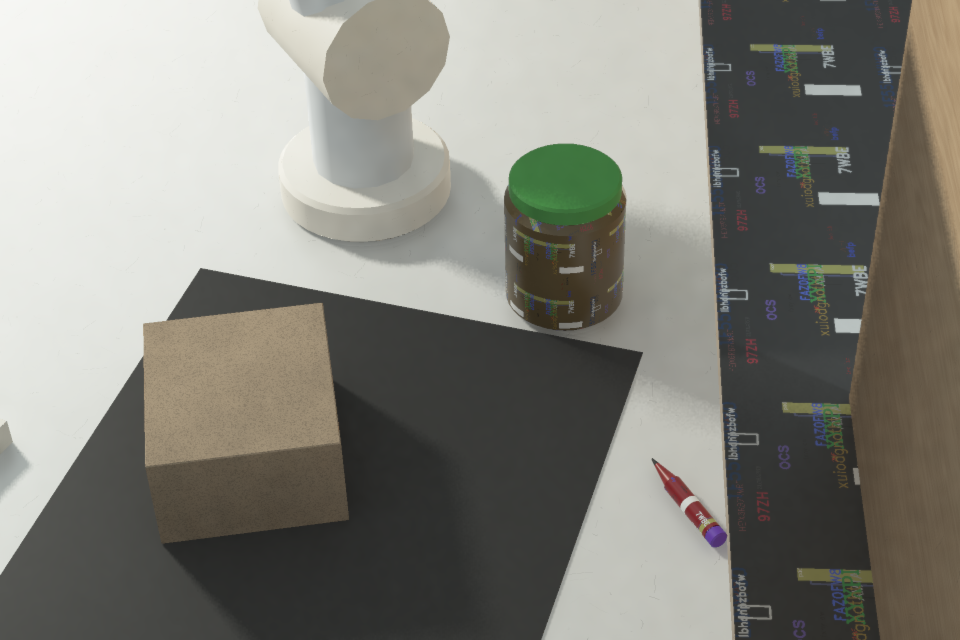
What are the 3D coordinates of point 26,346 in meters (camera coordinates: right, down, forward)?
(-0.342, 0.020, 1.360)

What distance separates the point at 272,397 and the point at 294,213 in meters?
0.285

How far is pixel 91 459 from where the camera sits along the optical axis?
126.9 cm

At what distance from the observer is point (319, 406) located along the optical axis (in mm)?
1196

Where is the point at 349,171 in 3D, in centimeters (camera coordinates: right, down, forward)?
(-10.3, -11.8, 142.8)

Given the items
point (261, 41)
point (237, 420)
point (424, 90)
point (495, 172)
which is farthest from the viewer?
point (261, 41)

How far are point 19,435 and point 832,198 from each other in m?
1.594

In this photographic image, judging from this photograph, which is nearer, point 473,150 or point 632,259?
point 632,259

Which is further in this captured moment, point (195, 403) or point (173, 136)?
point (173, 136)

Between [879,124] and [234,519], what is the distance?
1.784 m

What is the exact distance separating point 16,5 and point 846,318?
1.209 meters

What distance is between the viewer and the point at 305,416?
118.9 centimetres

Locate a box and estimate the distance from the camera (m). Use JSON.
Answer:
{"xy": [241, 423], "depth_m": 1.186}

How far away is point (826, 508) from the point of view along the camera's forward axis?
7.129 ft

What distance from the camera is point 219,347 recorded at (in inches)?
48.86

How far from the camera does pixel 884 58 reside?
288.3 centimetres

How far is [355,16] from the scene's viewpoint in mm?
1307

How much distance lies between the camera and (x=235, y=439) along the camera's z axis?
117.5 centimetres
